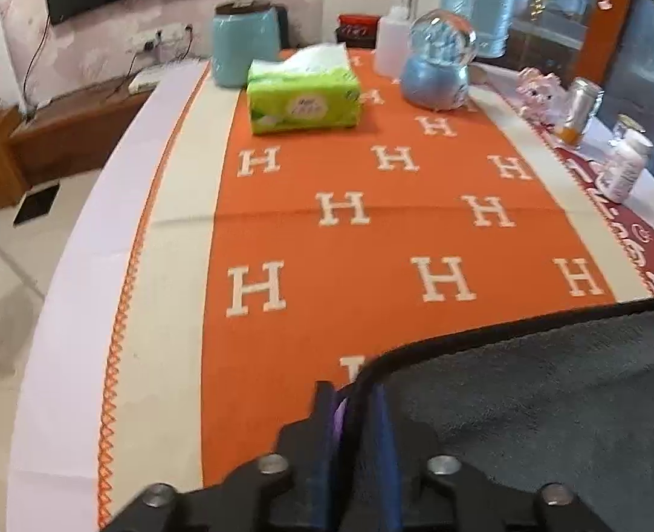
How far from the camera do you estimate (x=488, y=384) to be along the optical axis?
125 millimetres

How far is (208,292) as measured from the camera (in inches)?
10.99

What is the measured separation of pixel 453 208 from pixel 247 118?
289 millimetres

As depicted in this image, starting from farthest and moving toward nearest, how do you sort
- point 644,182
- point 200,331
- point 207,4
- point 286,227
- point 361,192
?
1. point 207,4
2. point 644,182
3. point 361,192
4. point 286,227
5. point 200,331

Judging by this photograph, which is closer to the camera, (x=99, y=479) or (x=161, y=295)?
(x=99, y=479)

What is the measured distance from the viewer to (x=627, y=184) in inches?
14.34

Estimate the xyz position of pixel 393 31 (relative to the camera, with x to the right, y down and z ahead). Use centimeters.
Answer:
(9.8, -37.5, 50.0)

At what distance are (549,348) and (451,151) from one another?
348 mm

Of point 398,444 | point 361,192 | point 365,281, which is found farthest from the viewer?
point 361,192

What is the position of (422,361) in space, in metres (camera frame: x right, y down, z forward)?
(0.033, 0.033, 0.124)

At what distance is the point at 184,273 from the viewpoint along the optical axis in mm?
291

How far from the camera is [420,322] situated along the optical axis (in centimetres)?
26.5

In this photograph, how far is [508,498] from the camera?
0.06 meters

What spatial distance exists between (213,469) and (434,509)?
17.9 centimetres

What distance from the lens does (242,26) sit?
17.82 inches

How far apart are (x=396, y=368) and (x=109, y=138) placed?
76.55 inches

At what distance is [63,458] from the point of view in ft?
0.61

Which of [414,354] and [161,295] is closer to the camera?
[414,354]

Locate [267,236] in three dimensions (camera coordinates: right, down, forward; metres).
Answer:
(-0.051, -0.025, 0.318)

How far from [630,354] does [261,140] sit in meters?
0.41

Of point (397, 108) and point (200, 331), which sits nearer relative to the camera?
point (200, 331)

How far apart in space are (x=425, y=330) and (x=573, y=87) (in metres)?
0.47

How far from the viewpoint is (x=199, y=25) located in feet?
5.15
